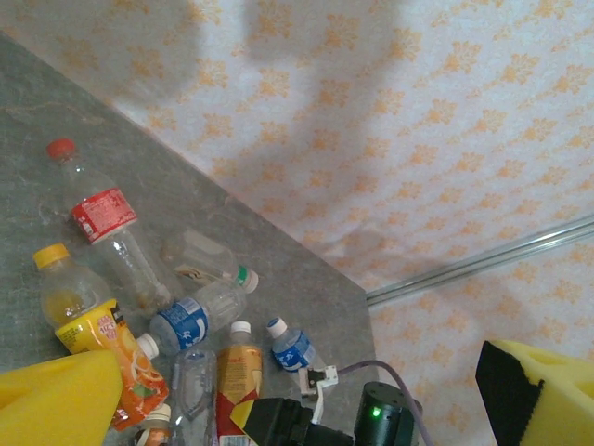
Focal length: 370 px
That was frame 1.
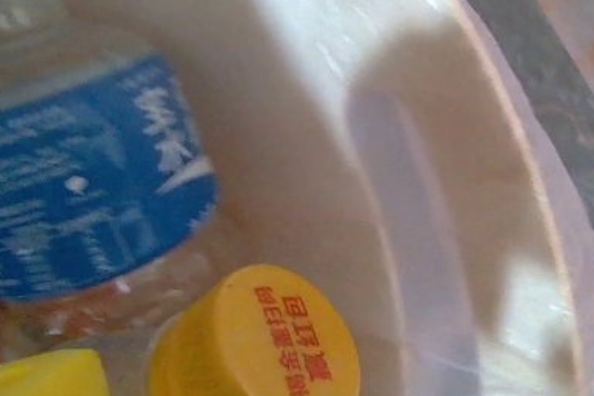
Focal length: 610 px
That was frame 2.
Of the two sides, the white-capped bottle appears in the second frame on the left.
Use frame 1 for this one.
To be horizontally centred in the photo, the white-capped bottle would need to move right.
